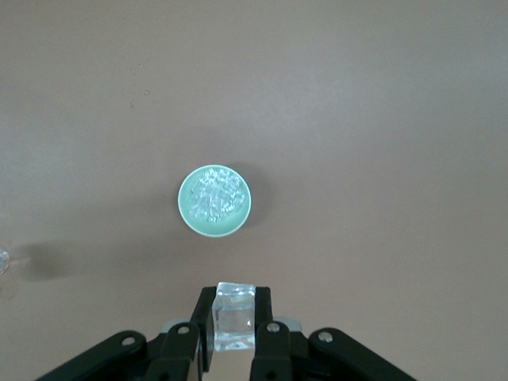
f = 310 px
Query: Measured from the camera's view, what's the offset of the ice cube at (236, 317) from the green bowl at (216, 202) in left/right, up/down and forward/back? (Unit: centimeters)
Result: right: 6.5, down: 4.3 and back: 43.2
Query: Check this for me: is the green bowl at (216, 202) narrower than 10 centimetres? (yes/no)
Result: no
